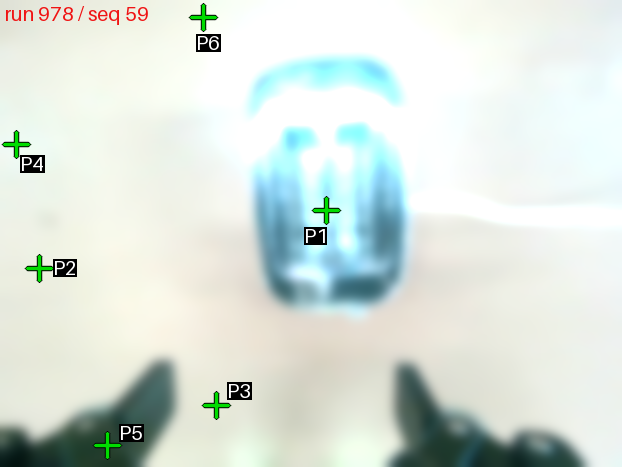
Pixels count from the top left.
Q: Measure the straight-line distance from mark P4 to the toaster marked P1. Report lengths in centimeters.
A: Approximately 49.7 cm.
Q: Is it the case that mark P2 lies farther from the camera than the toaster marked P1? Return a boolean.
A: true
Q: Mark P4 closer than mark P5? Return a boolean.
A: false
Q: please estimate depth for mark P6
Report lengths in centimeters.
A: I'd say 51.2 cm.
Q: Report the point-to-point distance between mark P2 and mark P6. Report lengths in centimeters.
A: Roughly 45.6 cm.
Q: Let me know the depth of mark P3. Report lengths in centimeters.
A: Looks like 62.6 cm.
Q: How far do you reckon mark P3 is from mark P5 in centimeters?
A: That's roughly 58.3 cm.
